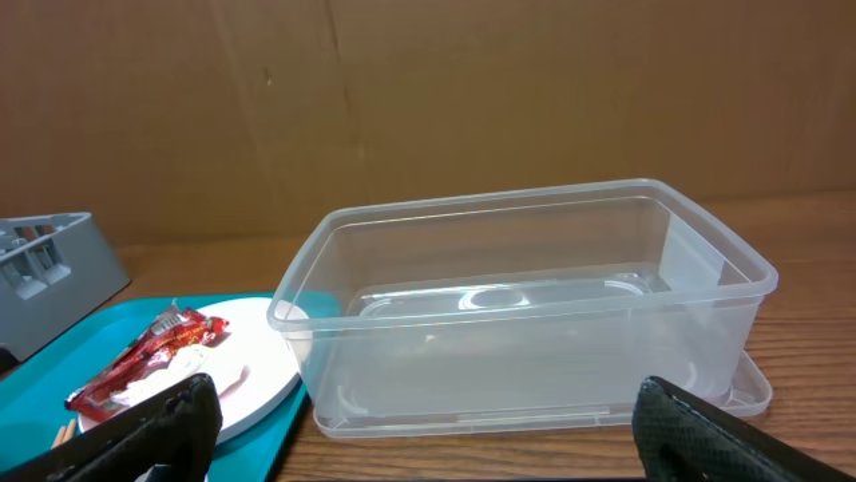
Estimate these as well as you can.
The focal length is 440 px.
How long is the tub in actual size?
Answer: About 29.6 centimeters.
